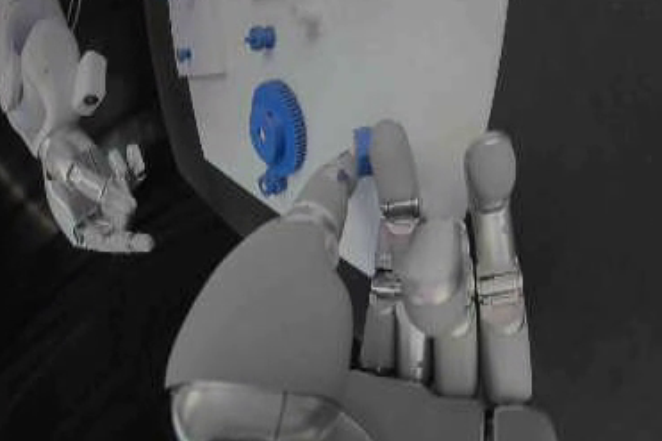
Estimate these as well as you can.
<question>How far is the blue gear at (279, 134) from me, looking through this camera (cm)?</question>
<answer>Roughly 15.9 cm.</answer>
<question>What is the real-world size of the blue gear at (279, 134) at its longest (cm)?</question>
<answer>About 7.5 cm, I think.</answer>
